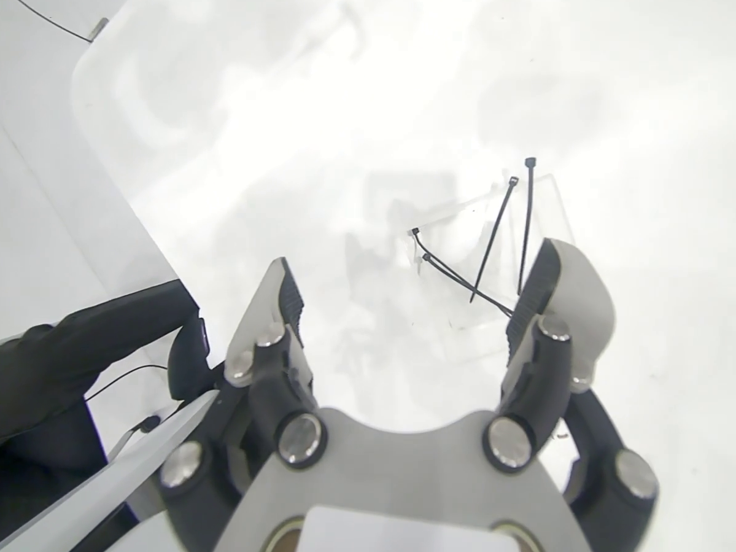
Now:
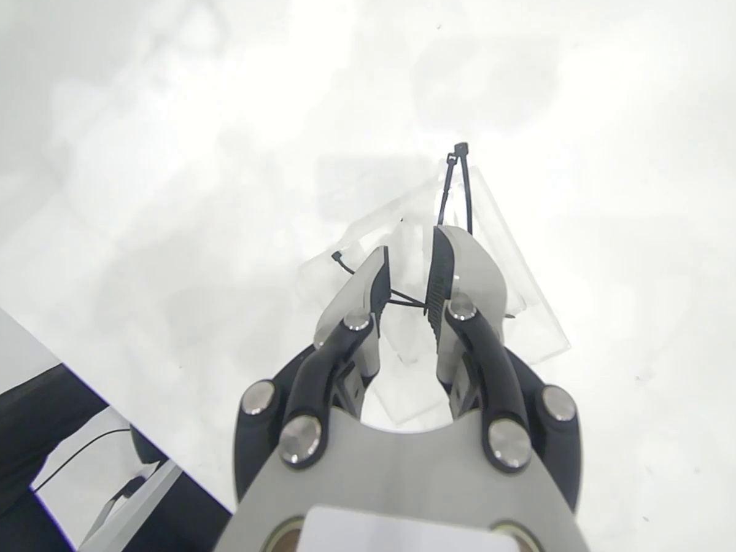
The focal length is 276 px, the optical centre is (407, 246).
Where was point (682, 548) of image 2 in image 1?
[669, 543]
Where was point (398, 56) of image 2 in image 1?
[494, 79]
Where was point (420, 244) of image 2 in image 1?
[483, 231]
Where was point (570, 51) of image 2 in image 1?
[640, 93]
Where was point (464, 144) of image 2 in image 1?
[533, 159]
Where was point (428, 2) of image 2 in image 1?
[527, 40]
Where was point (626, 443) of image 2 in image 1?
[632, 435]
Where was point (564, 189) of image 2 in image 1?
[615, 205]
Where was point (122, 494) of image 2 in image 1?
[139, 428]
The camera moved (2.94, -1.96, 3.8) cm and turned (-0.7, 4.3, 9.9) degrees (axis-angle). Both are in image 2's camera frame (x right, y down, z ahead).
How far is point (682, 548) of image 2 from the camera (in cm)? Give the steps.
In image 1: (669, 543)
Lens distortion: too large to triangulate
Depth by eye: about 18.0 cm
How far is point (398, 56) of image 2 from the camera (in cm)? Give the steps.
In image 1: (494, 79)
Lens distortion: small
With the camera's turn undone = (494, 79) rotated by (0.7, -4.3, -9.9) degrees = (443, 67)
Parallax in x = 443 - 398 = 45 px
Pixels from centre = 443 - 407 = 36 px
Depth = (focal length * move right - pixels from centre * move ahead) / parallax = (276 * 2.94 - 36 * 3.8) / 45 = (811.44 - 136.8) / 45 = 674.64 / 45 = 15.0 cm
